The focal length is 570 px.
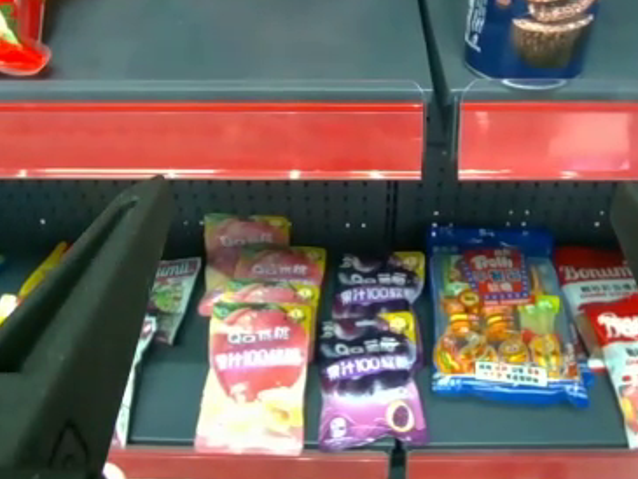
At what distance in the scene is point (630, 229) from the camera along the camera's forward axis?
0.113 metres

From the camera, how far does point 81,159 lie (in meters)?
0.313

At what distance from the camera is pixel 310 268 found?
70.9 cm

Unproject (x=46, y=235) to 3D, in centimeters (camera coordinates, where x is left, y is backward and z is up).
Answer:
(36.8, -79.9, 0.6)

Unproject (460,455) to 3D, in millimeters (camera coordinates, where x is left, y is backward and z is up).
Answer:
(-139, -567, -213)

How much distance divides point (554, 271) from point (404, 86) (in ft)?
1.562

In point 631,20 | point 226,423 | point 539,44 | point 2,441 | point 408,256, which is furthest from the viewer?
point 408,256

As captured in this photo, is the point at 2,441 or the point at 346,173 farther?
the point at 346,173

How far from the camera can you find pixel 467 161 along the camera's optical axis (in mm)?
297

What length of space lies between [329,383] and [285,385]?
0.046m

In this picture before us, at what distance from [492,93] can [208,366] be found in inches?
18.20

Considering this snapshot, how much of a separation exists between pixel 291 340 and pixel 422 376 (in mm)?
145

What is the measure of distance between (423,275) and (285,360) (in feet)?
0.662

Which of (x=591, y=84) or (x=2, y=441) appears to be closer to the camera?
(x=2, y=441)

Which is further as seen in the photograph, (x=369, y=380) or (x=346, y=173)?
(x=369, y=380)

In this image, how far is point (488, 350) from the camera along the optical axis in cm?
60.7

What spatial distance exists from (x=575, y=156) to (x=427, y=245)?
1.425ft

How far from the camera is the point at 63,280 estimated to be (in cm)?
9.8

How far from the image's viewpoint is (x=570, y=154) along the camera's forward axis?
0.961 ft

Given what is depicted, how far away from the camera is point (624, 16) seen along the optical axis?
356mm

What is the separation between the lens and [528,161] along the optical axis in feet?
0.969

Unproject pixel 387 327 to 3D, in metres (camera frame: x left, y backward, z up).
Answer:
(-0.077, -0.651, -0.100)

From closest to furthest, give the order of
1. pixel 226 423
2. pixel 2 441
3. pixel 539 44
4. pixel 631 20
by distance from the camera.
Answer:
pixel 2 441
pixel 539 44
pixel 631 20
pixel 226 423
